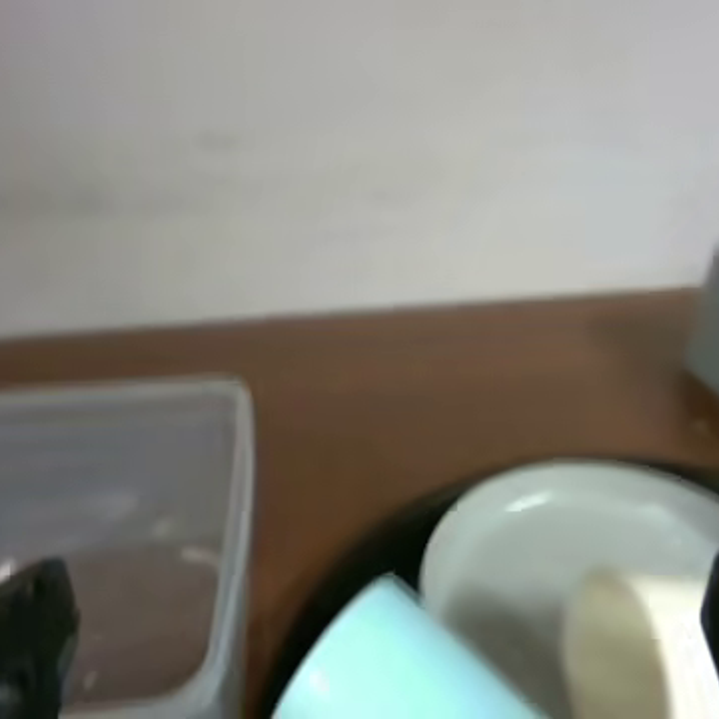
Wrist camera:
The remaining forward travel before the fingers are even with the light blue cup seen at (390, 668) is 0.08 metres.
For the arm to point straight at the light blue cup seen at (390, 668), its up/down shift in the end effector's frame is 0.11 metres down.
